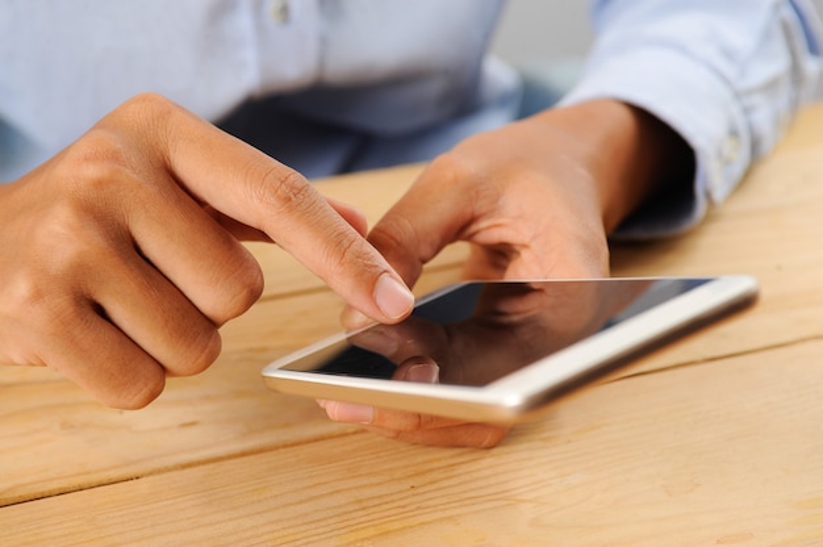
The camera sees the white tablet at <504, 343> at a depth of 41.2 centimeters.
